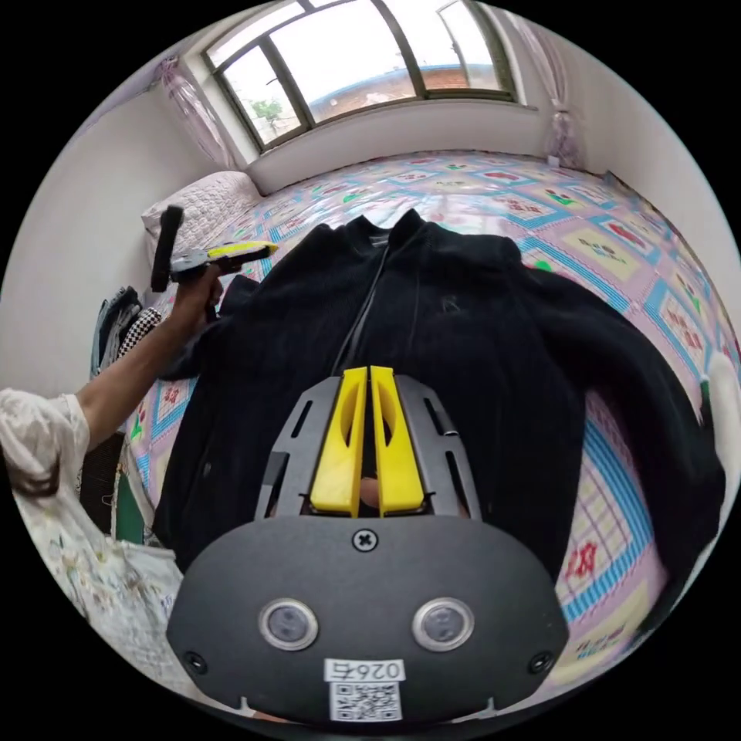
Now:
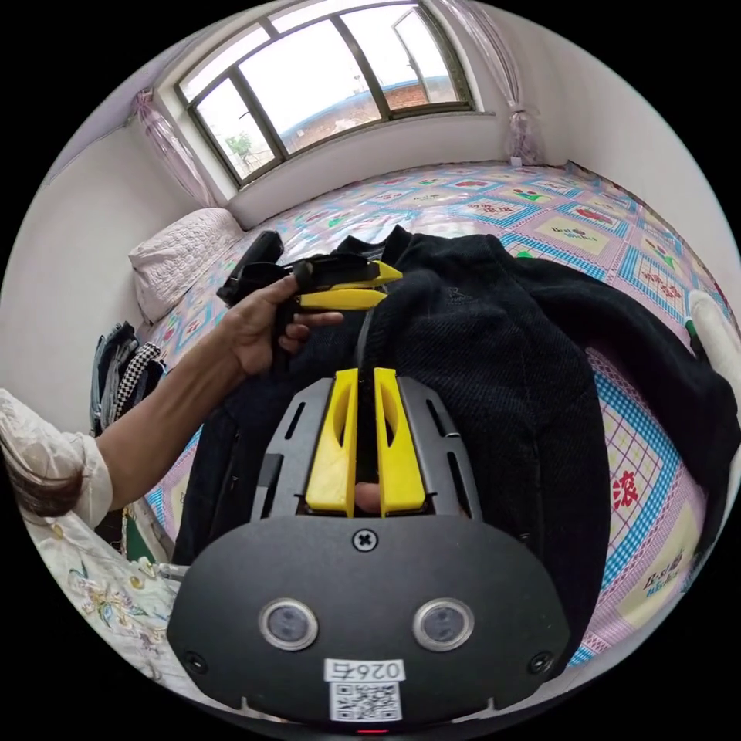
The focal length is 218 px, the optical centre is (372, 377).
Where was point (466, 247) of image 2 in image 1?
[475, 249]
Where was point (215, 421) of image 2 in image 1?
[199, 401]
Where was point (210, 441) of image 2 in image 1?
[192, 419]
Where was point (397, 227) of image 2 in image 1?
[411, 212]
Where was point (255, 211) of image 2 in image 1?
[274, 177]
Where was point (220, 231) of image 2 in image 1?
[237, 194]
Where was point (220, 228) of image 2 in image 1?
[237, 192]
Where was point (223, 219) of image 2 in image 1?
[241, 183]
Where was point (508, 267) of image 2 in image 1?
[516, 281]
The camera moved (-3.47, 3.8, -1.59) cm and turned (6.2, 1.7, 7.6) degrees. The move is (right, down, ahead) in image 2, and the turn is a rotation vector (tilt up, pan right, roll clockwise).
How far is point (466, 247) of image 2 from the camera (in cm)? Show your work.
Match in image 1: (475, 249)
Lens distortion: too large to triangulate
Depth ~ 29.0 cm
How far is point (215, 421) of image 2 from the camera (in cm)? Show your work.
Match in image 1: (199, 401)
Lens distortion: too large to triangulate
Depth ~ 29.4 cm
